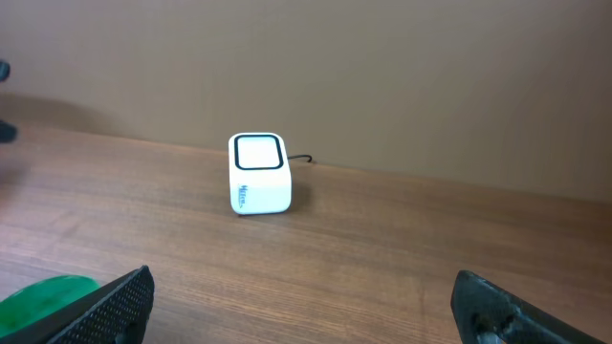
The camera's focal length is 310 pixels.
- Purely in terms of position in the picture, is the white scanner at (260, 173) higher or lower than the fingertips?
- Higher
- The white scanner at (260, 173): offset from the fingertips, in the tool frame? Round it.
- Left: 6 centimetres, down: 12 centimetres, forward: 33 centimetres
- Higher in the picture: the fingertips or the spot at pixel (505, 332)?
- The fingertips
